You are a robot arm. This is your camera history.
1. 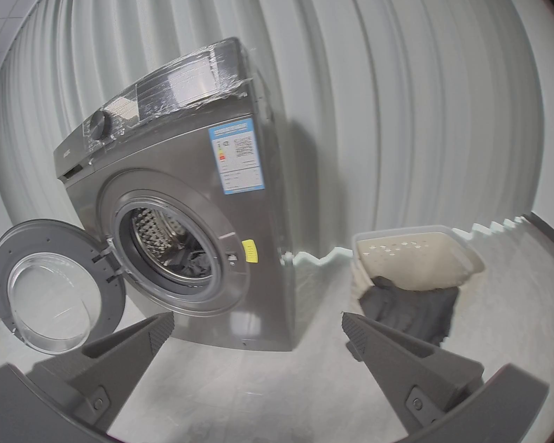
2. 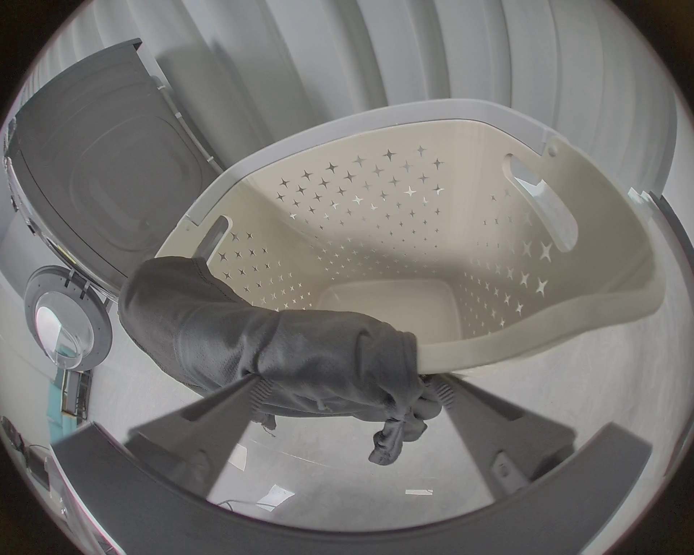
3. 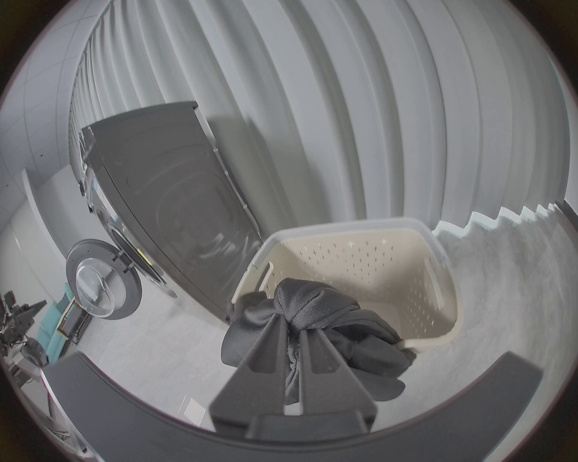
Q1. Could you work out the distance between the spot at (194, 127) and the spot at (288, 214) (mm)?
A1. 557

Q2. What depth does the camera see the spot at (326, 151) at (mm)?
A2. 564

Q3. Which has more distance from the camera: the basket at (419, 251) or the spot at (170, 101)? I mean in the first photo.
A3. basket at (419, 251)

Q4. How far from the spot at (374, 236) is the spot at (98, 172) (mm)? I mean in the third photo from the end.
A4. 794

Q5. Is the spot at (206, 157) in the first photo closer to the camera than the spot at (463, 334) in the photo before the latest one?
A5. yep

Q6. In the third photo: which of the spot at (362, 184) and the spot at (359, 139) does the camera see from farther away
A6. spot at (362, 184)

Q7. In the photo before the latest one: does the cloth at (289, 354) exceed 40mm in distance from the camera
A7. yep

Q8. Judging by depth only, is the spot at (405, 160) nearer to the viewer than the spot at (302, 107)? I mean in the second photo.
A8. yep

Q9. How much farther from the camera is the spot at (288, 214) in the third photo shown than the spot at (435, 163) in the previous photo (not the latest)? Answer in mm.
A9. 582

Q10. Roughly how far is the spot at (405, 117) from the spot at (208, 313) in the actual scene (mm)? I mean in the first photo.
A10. 1077

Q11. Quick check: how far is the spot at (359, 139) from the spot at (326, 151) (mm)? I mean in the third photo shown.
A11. 136

